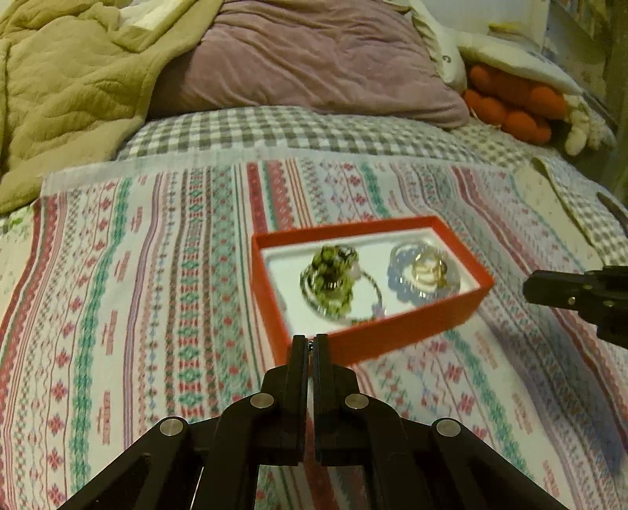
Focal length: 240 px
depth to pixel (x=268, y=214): 29.5 cm
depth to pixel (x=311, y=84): 52.7 cm
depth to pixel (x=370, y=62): 53.6 cm
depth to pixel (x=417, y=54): 56.8 cm
